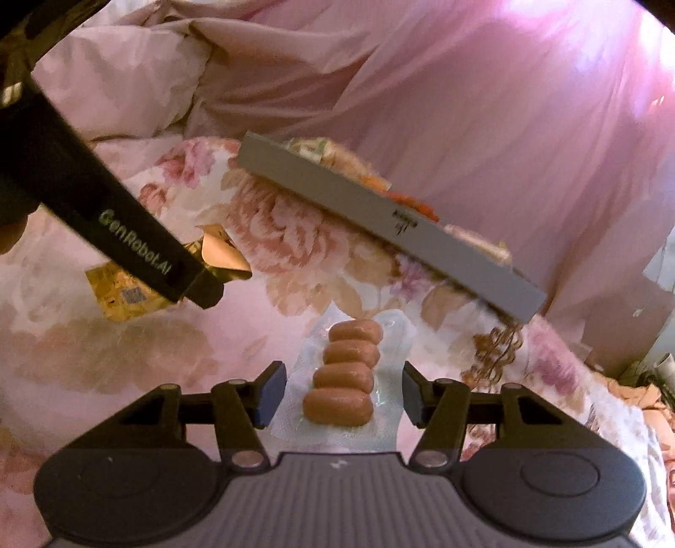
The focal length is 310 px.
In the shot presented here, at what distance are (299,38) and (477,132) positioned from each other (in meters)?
0.34

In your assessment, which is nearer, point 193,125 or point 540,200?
point 193,125

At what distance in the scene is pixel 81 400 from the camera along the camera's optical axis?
4.30 inches

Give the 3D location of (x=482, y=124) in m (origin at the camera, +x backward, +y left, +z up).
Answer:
(-0.463, -0.258, 0.304)

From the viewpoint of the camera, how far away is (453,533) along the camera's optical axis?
3.5 cm

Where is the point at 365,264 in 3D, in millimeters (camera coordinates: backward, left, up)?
(-300, -26, 27)

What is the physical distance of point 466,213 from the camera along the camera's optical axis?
51.9cm

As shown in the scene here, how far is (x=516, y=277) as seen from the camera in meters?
0.26

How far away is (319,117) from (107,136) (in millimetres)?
343

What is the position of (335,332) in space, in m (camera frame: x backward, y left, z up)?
(-0.160, 0.002, -0.021)

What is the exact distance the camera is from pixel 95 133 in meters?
0.26

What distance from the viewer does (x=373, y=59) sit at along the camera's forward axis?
16.05 inches

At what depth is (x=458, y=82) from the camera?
1.544 feet

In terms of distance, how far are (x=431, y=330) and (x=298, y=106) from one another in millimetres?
423

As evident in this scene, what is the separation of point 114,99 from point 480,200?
59.5cm

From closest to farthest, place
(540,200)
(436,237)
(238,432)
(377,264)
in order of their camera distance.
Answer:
(238,432), (436,237), (377,264), (540,200)

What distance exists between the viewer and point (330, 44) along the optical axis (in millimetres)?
398

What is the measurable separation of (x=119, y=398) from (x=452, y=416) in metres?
0.15

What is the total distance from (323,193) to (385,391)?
20.8 centimetres

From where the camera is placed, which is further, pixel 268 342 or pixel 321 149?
pixel 321 149

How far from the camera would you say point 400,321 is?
164 millimetres

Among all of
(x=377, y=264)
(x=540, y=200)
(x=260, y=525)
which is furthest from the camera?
(x=540, y=200)

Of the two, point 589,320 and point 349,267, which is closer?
point 349,267
